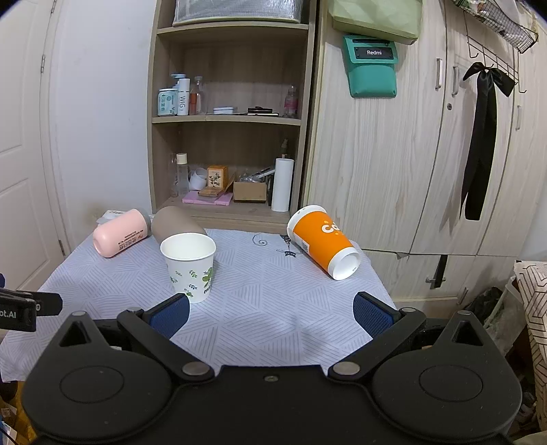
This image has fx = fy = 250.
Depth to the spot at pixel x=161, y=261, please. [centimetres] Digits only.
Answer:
41
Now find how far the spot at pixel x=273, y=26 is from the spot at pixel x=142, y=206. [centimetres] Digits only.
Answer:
103
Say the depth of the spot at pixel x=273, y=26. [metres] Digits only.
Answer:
0.54
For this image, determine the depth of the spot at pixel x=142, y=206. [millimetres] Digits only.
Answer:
1194
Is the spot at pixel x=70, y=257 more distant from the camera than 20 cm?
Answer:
Yes
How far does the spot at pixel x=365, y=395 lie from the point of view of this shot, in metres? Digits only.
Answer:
0.05
